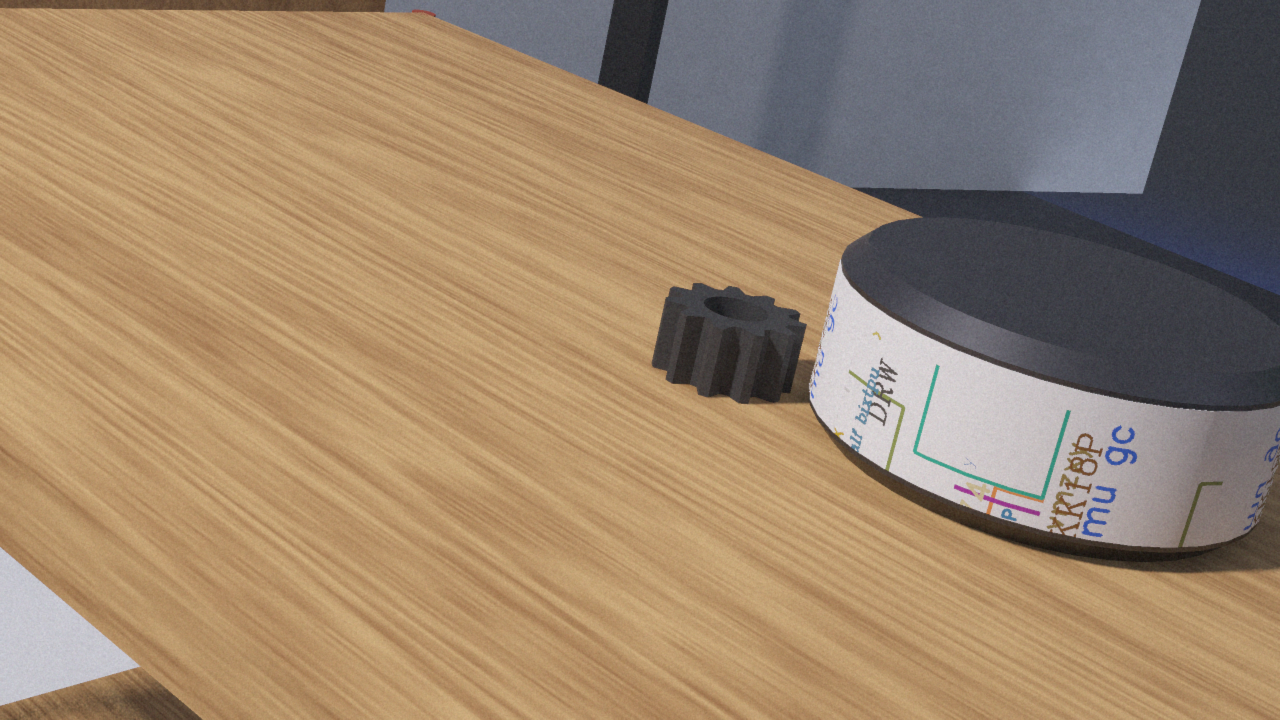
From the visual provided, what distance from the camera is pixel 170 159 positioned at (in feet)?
1.393

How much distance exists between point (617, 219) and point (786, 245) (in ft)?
0.138

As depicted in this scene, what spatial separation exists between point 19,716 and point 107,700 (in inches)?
1.18

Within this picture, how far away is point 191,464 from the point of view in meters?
0.283

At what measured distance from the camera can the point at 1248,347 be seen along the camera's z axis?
0.328 m

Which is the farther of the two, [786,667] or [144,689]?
[144,689]

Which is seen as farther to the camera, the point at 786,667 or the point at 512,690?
the point at 786,667

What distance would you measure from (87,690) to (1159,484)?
43.5 centimetres

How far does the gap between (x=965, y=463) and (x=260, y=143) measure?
0.693 feet

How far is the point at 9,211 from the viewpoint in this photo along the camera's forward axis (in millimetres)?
371

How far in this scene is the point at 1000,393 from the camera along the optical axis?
30.8 centimetres

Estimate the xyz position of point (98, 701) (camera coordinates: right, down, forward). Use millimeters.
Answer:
(-181, 114, 632)

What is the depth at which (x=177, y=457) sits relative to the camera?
284 millimetres

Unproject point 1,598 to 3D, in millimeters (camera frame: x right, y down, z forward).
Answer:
(-240, 90, 712)

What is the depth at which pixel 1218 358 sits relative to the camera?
0.318 metres

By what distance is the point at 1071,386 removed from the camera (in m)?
0.304

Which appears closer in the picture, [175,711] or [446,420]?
[446,420]
